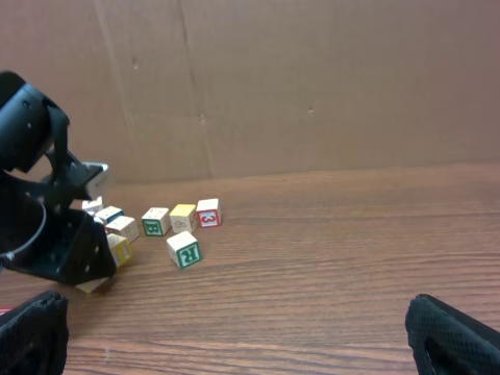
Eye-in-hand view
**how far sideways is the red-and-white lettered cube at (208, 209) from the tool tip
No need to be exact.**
Looks like 6 centimetres to the left.

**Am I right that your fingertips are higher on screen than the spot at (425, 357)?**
Yes.

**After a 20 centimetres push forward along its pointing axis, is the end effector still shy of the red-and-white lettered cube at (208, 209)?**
Yes

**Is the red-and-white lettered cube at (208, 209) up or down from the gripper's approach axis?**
You'd move down.

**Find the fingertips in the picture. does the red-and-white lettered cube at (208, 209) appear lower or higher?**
The red-and-white lettered cube at (208, 209) is higher in the picture.

